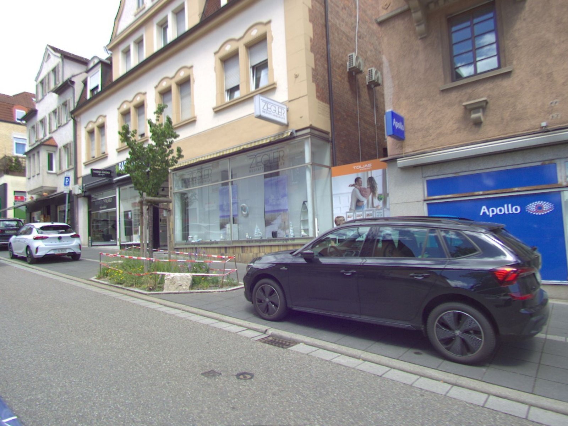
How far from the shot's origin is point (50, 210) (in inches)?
912

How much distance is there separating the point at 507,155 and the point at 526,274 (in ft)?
15.0

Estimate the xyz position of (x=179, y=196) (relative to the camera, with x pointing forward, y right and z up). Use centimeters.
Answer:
(1486, -447, 68)

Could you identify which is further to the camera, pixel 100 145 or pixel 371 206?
pixel 100 145

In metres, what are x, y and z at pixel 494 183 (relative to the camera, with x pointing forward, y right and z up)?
(7.51, 4.28, 0.59)

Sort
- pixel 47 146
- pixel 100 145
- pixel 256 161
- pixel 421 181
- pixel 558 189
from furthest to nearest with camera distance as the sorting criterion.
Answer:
1. pixel 47 146
2. pixel 100 145
3. pixel 256 161
4. pixel 421 181
5. pixel 558 189

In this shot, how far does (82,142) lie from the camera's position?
20.4 meters

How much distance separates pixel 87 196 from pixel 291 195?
48.2ft

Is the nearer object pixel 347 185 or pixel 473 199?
pixel 473 199

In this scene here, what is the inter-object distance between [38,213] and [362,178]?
2500 centimetres

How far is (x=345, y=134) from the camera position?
1210cm

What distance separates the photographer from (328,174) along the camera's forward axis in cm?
1124

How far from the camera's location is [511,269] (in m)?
3.64

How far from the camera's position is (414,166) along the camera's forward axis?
8.48 meters

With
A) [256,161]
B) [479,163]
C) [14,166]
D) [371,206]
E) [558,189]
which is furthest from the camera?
[14,166]

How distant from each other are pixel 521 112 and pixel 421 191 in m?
2.36

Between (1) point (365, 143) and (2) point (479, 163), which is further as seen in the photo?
(1) point (365, 143)

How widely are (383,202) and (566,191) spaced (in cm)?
406

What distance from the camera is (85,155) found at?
2011cm

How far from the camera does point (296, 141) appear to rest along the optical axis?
10960 mm

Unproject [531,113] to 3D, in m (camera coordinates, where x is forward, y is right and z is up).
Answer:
(7.18, 4.78, 1.89)

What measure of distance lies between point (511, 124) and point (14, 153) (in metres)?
45.6

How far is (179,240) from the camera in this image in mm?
14681
